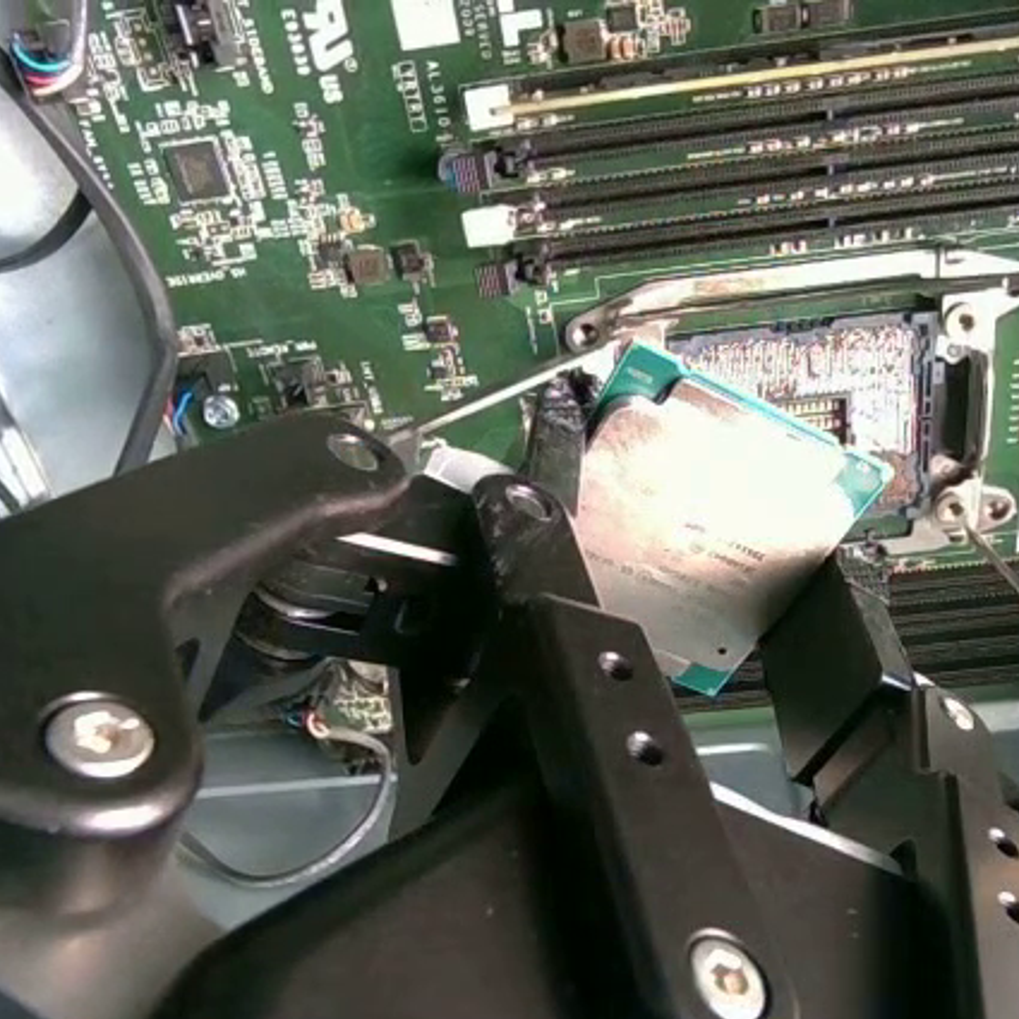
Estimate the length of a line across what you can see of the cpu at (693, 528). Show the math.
Real size ≈ 3.8 cm
Opposite edges: (580, 470), (802, 583)
Size in the image = √((802 − 580)² + (583 − 470)²) = 249 px
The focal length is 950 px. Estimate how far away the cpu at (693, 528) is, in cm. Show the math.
Depth = focal length × real size / size in the image = 950 × 3.8 / 249 = 14.5 cm
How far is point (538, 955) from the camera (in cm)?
6.6
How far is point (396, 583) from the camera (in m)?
0.11
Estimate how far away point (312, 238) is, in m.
0.20
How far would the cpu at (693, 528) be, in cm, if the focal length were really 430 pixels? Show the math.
Depth = focal length × real size / size in the image = 430 × 3.8 / 249 = 6.6 cm
